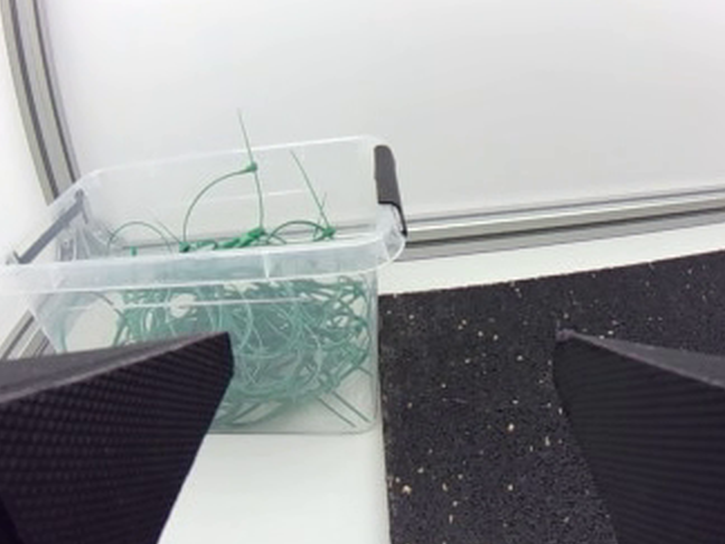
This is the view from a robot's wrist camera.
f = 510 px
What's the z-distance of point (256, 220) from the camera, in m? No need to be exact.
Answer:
0.43 metres.
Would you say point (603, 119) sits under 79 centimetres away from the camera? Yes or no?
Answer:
Yes.
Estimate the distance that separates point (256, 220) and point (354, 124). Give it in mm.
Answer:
176 millimetres.
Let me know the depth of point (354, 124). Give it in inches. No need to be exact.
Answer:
21 inches.
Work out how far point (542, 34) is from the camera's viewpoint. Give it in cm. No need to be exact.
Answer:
48 centimetres.
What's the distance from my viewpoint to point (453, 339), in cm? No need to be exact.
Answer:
44 centimetres.
